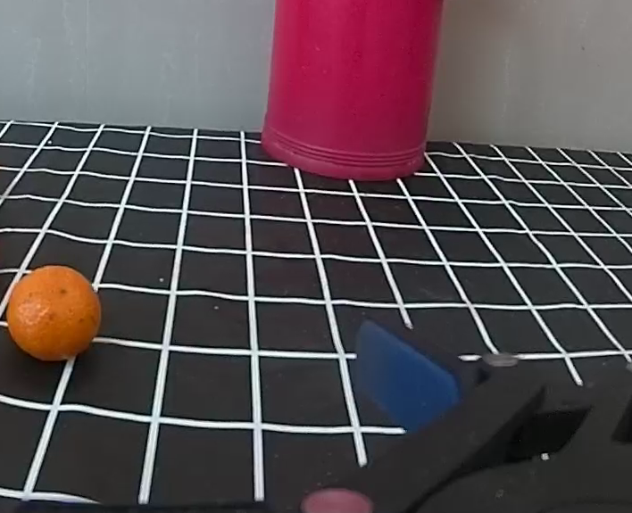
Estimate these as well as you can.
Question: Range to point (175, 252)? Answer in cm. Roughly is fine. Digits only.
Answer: 36

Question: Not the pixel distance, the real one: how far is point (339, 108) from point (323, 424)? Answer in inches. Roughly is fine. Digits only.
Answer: 11

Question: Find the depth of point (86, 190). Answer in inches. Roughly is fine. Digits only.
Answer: 16

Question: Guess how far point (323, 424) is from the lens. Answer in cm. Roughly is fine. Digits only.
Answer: 26

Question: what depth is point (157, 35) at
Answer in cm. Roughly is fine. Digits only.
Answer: 53

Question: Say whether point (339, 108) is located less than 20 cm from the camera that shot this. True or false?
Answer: false

